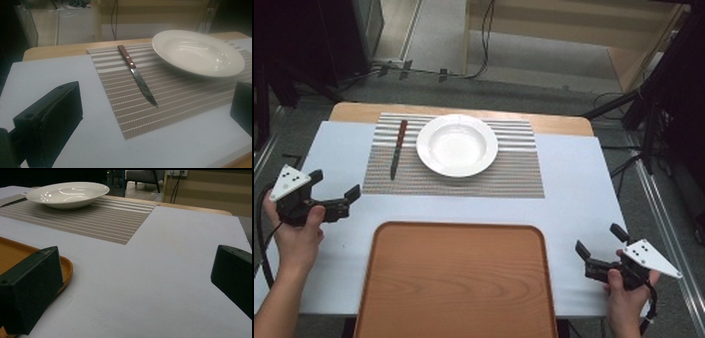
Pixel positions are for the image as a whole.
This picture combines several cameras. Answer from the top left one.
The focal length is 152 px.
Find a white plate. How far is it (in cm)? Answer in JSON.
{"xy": [198, 51], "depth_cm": 40.6}
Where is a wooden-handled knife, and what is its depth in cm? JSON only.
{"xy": [136, 74], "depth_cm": 30.9}
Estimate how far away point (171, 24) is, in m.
1.698
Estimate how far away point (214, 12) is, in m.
1.541
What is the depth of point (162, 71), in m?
0.332
